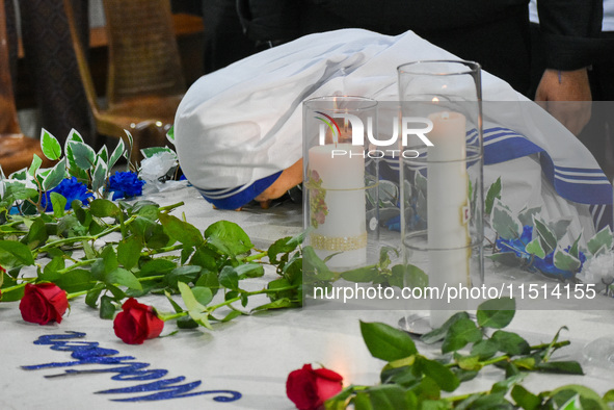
- What's the real length of the glass candle holder located at (443, 181), longest dimension? (in centimeters) A rough figure will do. Leave out the unit.
= 39
- Can you tell whether the white candle located at (448, 211) is broader than 10 centimeters? Yes or no?
= No
- 30 centimeters of clearance, enough for the glass candle holder located at (443, 181)? Yes or no?
= Yes
- Work out how far the glass candle holder located at (443, 181) is from the camera's viewpoint. (in centimeters) A rough figure will do. Leave out the unit.
= 190
